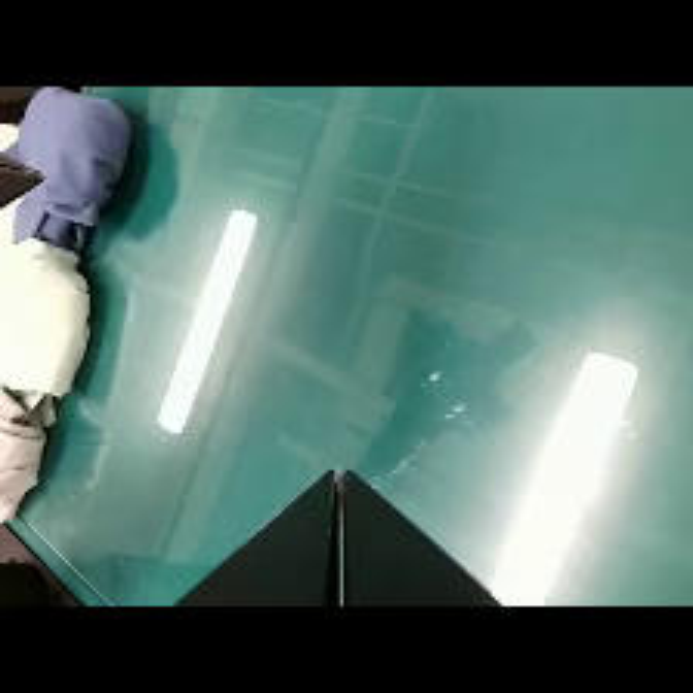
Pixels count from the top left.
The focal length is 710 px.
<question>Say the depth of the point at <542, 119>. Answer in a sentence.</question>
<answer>The depth is 18.6 in.</answer>
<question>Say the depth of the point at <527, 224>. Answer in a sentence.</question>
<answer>The depth is 18.5 in.</answer>
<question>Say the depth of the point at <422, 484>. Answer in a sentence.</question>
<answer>The depth is 19.7 in.</answer>
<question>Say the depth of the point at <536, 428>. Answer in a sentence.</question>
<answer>The depth is 17.8 in.</answer>
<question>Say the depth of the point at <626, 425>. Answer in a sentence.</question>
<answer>The depth is 16.5 in.</answer>
